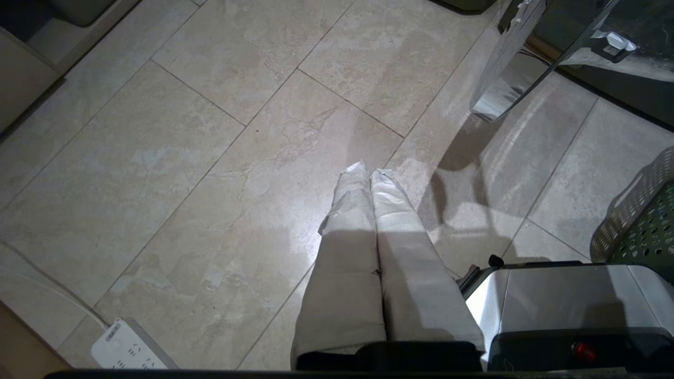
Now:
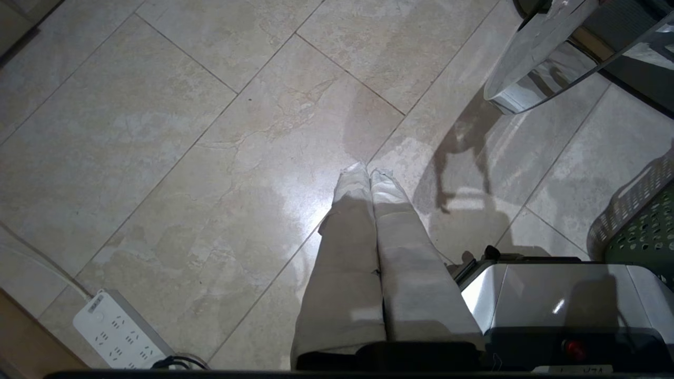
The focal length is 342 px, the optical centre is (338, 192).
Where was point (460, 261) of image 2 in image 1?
[467, 275]
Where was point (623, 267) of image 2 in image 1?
[624, 267]
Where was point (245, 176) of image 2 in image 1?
[254, 202]
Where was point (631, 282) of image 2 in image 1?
[634, 282]
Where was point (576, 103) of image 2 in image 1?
[567, 117]
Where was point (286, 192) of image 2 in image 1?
[294, 216]
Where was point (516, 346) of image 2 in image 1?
[525, 352]
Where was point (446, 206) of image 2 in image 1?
[450, 221]
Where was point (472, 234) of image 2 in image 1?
[477, 248]
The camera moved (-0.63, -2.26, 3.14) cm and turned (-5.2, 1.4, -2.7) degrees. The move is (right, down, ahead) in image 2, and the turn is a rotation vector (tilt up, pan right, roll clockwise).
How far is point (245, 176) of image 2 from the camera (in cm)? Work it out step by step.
Same point in image 1: (254, 202)
Lens distortion: small
Corrected for the turn = (254, 202) rotated by (5.2, -1.4, 2.7) degrees = (245, 167)
Disparity in y = 167 - 176 = -9 px, too small to triangulate
Depth by eye: about 79.0 cm
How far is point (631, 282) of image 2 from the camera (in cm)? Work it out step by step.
Same point in image 1: (634, 282)
Lens distortion: small
Corrected for the turn = (634, 282) rotated by (5.2, -1.4, 2.7) degrees = (610, 261)
Disparity in x = 610 - 631 = -21 px
Pixels from centre = 610 - 338 = 272 px
Depth = (focal length * move right - pixels from centre * move ahead) / disparity = (342 * (-0.63) - 272 * 3.14) / (-21) = (-215.46 - 854.08) / (-21) = -1069.54 / (-21) = 50.9 cm
